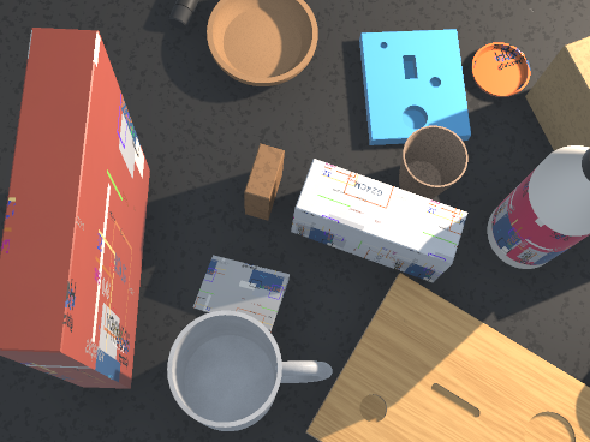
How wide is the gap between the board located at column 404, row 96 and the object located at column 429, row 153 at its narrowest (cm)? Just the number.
1.4
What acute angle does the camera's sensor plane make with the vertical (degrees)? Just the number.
75
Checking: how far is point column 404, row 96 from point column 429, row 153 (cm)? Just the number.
5.5
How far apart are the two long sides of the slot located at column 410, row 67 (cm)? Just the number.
1.1
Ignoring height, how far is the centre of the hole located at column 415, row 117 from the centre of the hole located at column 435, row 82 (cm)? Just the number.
3.7
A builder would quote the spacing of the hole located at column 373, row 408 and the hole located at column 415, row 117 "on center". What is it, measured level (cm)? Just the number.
23.9
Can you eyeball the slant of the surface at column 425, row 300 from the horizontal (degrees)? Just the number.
0
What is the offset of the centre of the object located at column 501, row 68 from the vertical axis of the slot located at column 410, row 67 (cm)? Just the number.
8.0
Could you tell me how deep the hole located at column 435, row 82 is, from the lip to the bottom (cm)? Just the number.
0.6
